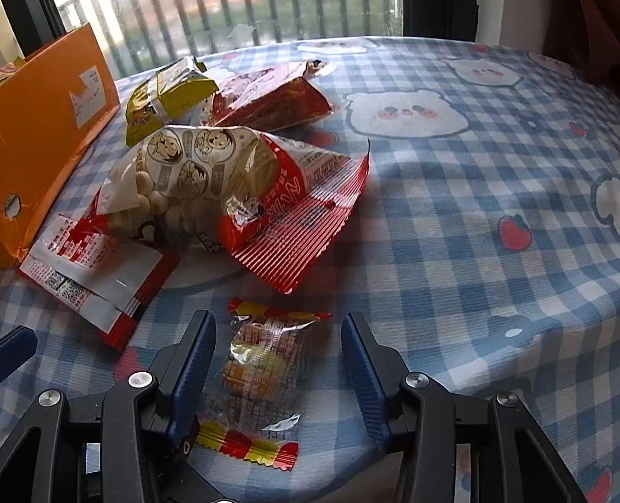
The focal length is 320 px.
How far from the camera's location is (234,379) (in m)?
0.11

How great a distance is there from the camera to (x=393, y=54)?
30.8cm

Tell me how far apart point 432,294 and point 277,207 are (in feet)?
0.27

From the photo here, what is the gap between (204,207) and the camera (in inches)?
6.26

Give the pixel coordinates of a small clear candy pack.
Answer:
(264,374)

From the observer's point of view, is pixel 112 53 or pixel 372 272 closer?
pixel 372 272

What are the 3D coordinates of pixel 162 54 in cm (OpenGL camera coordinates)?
(-96.0, 132.9, -164.8)

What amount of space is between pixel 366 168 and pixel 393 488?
15.2 centimetres

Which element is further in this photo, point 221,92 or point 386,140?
point 221,92

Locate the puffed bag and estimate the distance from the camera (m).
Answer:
[227, 191], 0.146 m

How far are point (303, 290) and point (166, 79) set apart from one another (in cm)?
22.8

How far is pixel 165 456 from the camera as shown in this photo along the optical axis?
65 millimetres

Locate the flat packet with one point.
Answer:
[94, 273]

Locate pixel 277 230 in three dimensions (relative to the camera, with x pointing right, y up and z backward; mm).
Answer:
(-14, 9, -134)

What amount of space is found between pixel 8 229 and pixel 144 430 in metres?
0.20

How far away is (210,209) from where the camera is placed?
159 mm

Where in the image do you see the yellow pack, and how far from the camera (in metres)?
(166, 98), 0.221 metres

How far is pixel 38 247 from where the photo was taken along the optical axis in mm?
164

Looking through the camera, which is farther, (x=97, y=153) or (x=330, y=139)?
(x=97, y=153)

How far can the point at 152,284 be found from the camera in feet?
0.48

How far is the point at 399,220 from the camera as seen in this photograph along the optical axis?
0.542 ft
